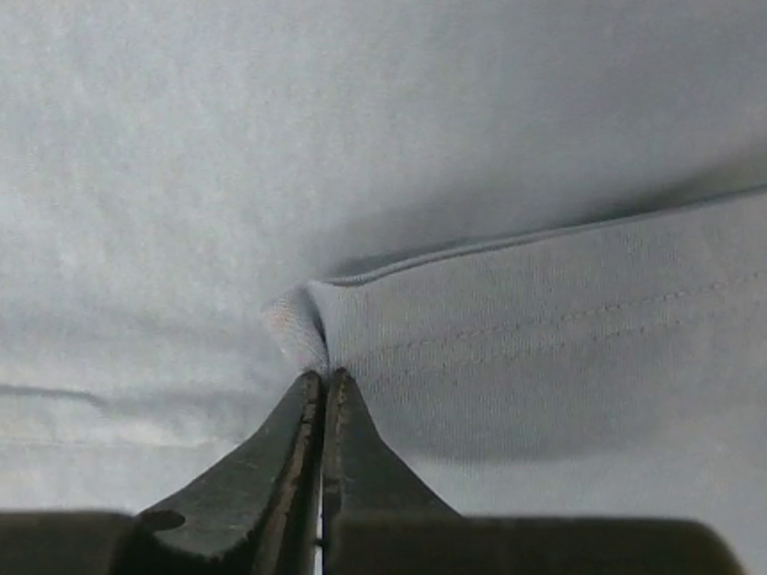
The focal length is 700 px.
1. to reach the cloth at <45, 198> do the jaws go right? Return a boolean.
false
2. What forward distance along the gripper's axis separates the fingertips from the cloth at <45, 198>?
3.8 centimetres
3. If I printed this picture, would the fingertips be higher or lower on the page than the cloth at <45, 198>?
lower
